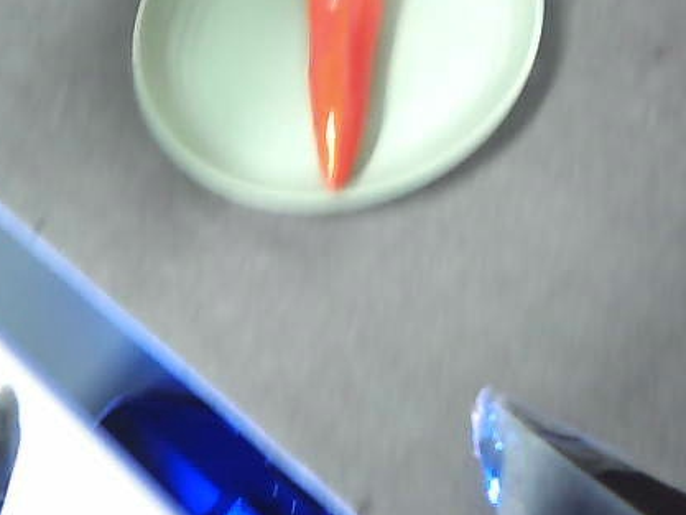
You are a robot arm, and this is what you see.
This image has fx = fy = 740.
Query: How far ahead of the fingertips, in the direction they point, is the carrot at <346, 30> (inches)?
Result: about 9.7 inches
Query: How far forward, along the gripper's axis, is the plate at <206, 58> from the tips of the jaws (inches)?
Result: about 11.6 inches
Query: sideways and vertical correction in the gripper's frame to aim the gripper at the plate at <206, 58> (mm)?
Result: left by 23 millimeters, up by 33 millimeters
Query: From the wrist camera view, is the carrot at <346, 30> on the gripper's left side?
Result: no
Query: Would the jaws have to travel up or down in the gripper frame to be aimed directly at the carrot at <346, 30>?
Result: up
